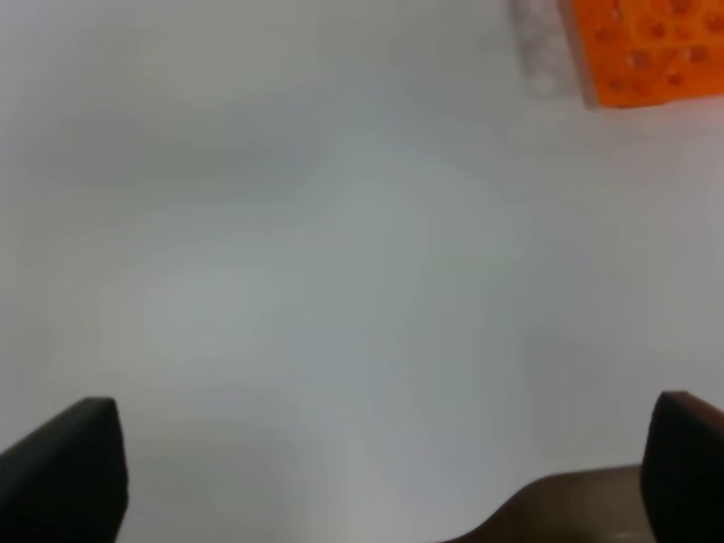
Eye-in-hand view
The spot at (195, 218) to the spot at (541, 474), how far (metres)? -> 0.198 m
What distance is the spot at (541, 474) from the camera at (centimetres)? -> 29.8 cm
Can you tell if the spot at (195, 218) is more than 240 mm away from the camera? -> yes
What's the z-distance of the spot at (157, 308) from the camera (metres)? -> 0.317 m
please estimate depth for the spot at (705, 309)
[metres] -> 0.332 m
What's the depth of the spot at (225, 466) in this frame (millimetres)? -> 295 mm
